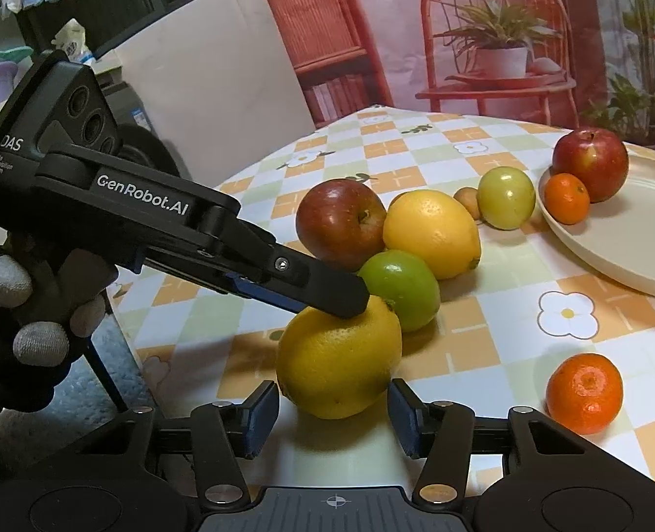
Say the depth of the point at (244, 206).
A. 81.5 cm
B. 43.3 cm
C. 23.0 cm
B. 43.3 cm
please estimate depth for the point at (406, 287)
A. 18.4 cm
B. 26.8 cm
A. 18.4 cm
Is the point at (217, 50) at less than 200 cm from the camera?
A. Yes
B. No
A. Yes
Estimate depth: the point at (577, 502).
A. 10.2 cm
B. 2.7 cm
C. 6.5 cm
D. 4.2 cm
D. 4.2 cm
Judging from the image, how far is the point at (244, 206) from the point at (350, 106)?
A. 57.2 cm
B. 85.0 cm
A. 57.2 cm
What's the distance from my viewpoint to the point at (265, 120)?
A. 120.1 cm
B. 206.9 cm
A. 120.1 cm
